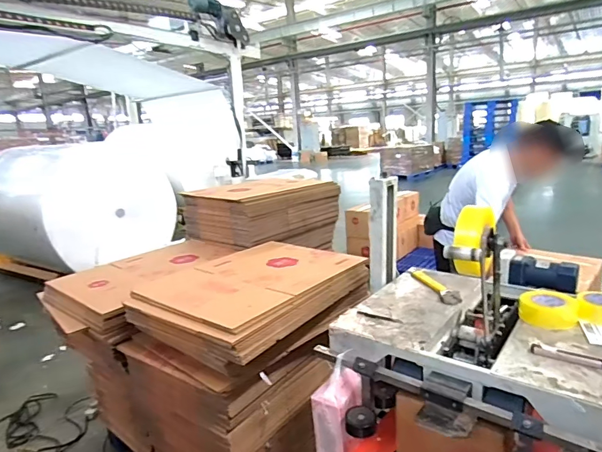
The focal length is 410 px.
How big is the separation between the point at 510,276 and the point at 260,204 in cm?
112.8

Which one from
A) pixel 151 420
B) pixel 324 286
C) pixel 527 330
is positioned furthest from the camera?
pixel 151 420

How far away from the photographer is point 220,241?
2.049m

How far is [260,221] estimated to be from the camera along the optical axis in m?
1.987

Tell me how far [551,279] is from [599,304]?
233 mm

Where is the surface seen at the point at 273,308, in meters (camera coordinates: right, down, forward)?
(-0.079, 0.237, 1.194)

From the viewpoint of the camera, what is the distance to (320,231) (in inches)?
90.69

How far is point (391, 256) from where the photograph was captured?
1.379m

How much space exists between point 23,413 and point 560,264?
102.01 inches

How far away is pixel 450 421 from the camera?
89.2cm

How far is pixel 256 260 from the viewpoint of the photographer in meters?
1.622

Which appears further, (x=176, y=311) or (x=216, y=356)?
(x=176, y=311)

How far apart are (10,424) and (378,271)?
204.6 centimetres

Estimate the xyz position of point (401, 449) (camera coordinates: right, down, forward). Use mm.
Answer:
(260, 577, 1049)

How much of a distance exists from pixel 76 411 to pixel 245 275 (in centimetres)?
151.3

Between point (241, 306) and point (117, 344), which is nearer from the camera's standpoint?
point (241, 306)

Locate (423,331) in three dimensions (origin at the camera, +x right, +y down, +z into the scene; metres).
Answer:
(0.309, 0.268, 1.026)

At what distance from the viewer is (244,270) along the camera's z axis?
1.509 m

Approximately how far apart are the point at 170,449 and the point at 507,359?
4.111 feet

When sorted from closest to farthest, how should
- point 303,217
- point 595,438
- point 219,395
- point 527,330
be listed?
point 595,438, point 527,330, point 219,395, point 303,217

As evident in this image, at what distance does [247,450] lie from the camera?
1.273 m

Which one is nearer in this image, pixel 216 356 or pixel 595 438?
pixel 595 438

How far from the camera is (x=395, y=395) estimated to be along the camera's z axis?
104.1cm
